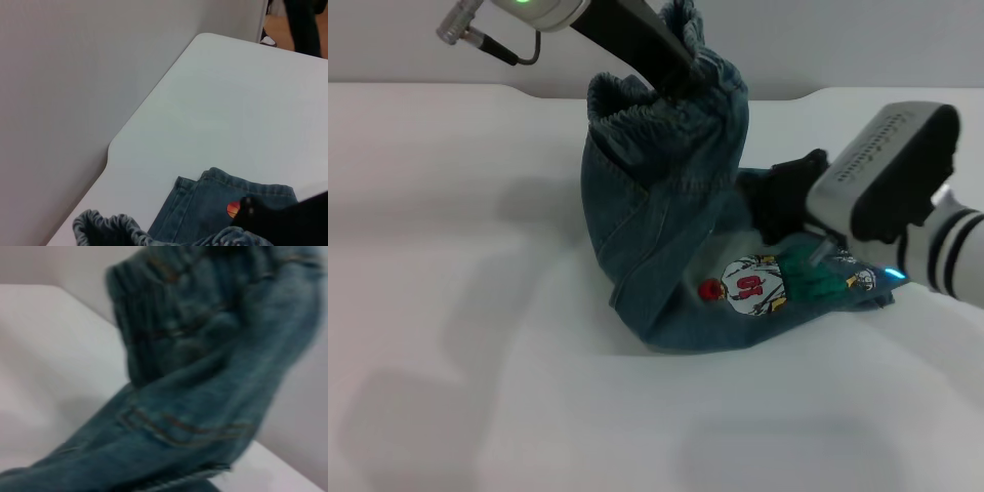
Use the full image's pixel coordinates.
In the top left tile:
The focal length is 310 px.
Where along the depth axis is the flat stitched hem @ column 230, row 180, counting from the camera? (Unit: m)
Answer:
0.464 metres.
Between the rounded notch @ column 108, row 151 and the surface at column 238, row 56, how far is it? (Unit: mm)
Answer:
350 millimetres.
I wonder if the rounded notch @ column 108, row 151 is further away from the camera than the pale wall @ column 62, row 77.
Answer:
Yes.
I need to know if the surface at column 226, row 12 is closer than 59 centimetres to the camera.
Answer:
No.
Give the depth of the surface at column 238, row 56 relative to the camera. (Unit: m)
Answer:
0.671 metres.
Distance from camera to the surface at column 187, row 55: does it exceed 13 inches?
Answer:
Yes.
